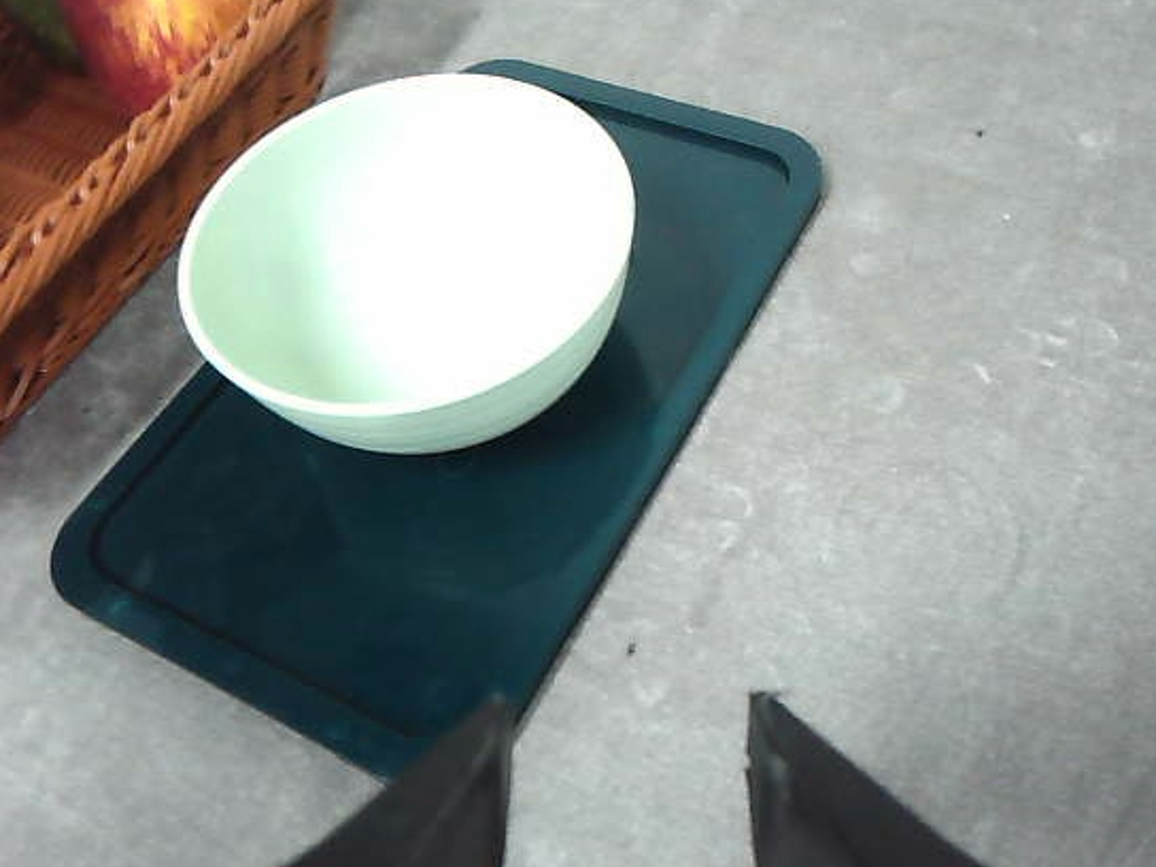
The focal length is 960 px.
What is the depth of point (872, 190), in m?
0.35
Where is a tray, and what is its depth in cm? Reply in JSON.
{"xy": [360, 593], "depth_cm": 28.8}
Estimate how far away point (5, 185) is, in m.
0.39
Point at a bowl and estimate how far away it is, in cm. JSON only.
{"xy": [402, 270], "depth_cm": 33.4}
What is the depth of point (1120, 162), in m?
0.35
